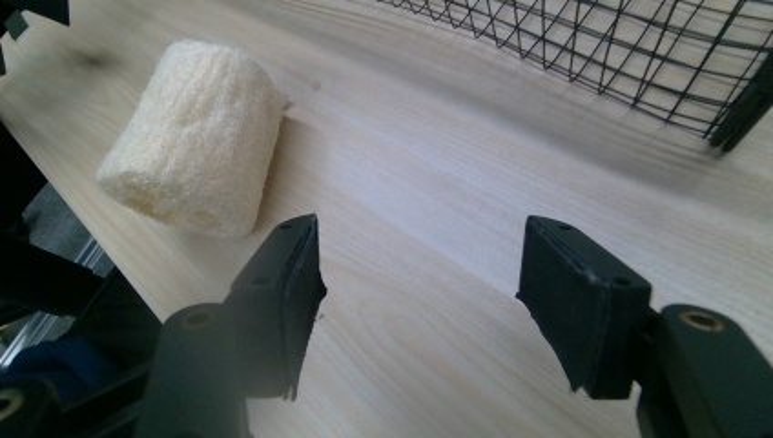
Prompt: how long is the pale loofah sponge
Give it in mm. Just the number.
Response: 86

